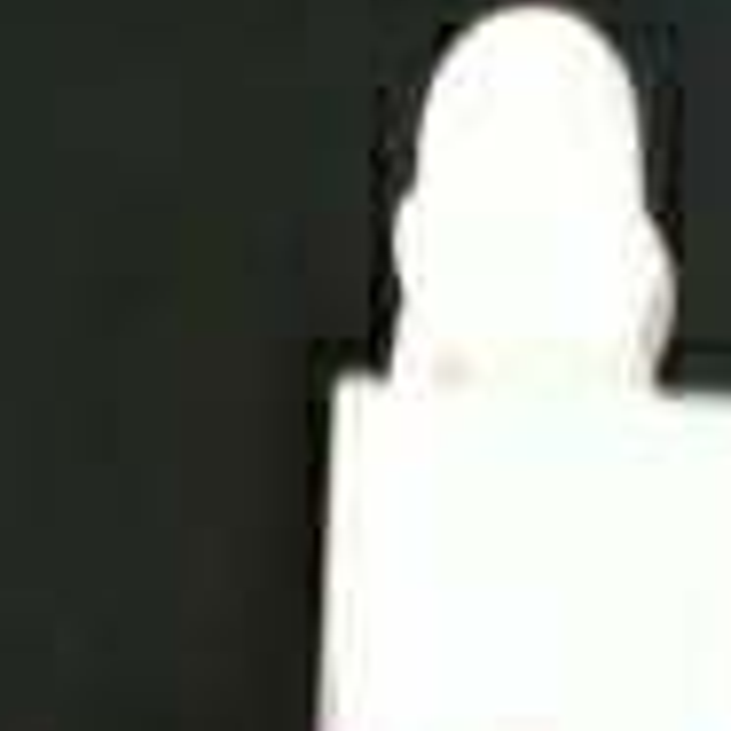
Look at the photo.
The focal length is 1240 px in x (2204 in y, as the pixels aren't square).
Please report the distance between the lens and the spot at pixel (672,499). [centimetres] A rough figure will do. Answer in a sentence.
From the lens, the spot at pixel (672,499) is about 8 centimetres away.
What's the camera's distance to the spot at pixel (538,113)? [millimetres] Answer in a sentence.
The spot at pixel (538,113) appears at a camera distance of 104 millimetres.
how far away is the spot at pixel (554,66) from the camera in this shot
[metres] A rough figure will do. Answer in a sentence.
The spot at pixel (554,66) sits 0.11 metres from the camera.
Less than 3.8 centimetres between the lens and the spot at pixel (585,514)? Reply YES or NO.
NO
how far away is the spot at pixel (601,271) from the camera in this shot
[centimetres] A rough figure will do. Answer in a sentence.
The spot at pixel (601,271) is at a depth of 10 centimetres.
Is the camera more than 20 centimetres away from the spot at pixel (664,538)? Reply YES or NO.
NO
